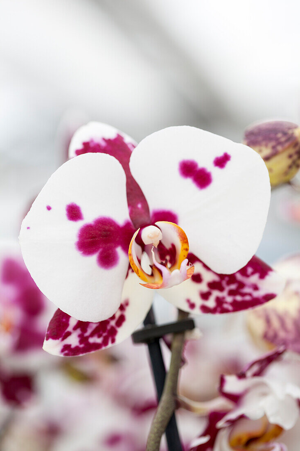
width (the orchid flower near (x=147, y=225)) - 8.7 centimetres.
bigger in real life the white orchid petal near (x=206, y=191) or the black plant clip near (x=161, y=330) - The white orchid petal.
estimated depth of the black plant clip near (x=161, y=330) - 25.0 centimetres.
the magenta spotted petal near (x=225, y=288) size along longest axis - 4.5 centimetres.
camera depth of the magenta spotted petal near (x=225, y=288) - 24.5 centimetres.
